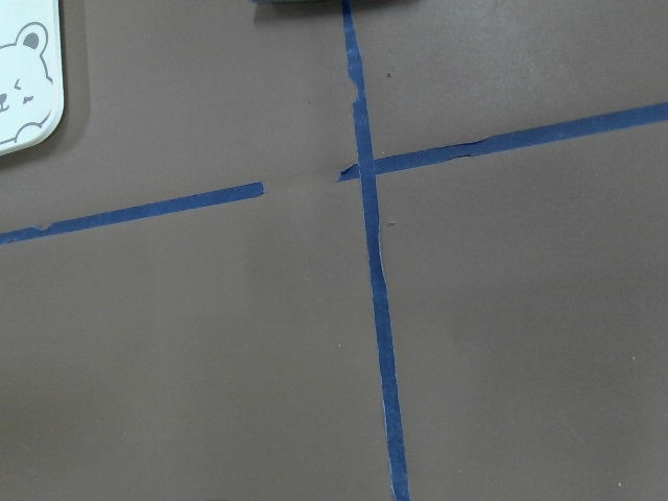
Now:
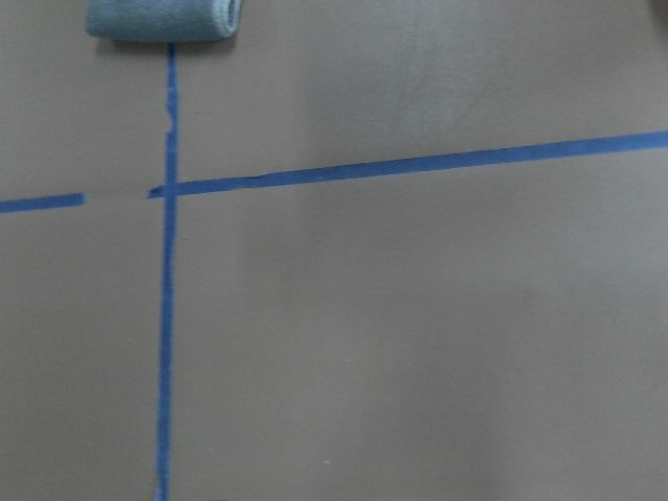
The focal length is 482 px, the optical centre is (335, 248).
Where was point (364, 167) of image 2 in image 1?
[621, 114]
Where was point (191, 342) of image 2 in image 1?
[416, 345]
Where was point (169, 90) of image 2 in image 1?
[349, 53]
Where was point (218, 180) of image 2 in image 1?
[425, 150]
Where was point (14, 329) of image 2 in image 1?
[200, 342]
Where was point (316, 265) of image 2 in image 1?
[570, 241]
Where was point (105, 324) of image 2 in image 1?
[307, 330]
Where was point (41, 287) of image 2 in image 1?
[225, 293]
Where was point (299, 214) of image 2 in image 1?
[537, 181]
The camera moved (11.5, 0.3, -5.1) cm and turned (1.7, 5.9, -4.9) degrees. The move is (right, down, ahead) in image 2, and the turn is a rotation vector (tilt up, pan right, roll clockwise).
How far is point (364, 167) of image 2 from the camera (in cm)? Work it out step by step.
Same point in image 1: (621, 114)
Lens distortion: small
Corrected for the turn = (621, 114) rotated by (-1.7, -5.9, 4.9) degrees = (565, 157)
Shift in x = 565 − 364 = 201 px
Pixels from centre = 565 − 335 = 230 px
Depth = (focal length × move right − pixels from centre × move ahead) ÷ shift = (482 × 11.5 − 230 × (-5.1)) ÷ 201 = (5543 − (-1173)) ÷ 201 = 6716 ÷ 201 = 33.4 cm
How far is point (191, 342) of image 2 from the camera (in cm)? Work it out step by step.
Same point in image 1: (416, 345)
Lens distortion: small
Corrected for the turn = (416, 345) rotated by (-1.7, -5.9, 4.9) degrees = (357, 363)
Shift in x = 357 − 191 = 166 px
Pixels from centre = 357 − 335 = 22 px
Depth = (focal length × move right − pixels from centre × move ahead) ÷ shift = (482 × 11.5 − 22 × (-5.1)) ÷ 166 = (5543 − (-112.2)) ÷ 166 = 5655.2 ÷ 166 = 34.1 cm
